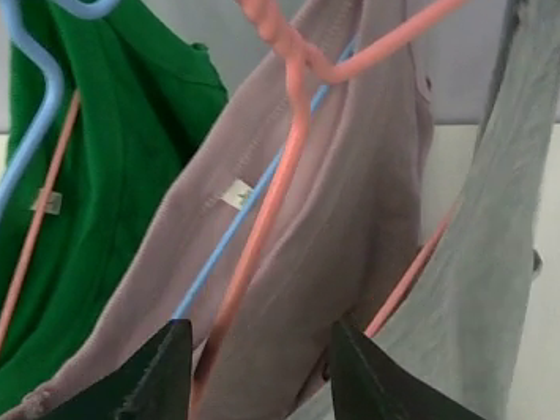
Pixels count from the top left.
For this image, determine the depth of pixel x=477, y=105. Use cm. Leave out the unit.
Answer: 55.1
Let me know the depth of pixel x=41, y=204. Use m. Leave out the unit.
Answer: 0.293
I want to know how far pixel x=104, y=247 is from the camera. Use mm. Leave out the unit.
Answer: 326
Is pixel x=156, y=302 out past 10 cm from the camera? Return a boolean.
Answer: true
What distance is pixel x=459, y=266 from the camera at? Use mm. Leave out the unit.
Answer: 221
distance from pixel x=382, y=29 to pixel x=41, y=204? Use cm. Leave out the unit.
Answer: 17.4
